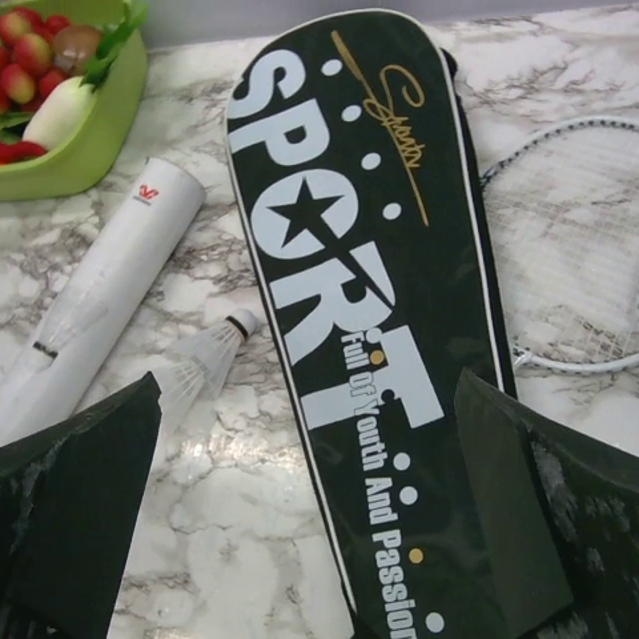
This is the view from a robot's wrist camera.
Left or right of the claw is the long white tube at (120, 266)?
Left, as far as I can tell.
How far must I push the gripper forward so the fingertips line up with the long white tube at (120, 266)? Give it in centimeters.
Estimated 26.7 centimeters.
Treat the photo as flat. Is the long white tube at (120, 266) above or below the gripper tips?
The long white tube at (120, 266) appears above the gripper tips in the photo.
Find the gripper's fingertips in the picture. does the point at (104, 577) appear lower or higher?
The point at (104, 577) is lower in the picture.
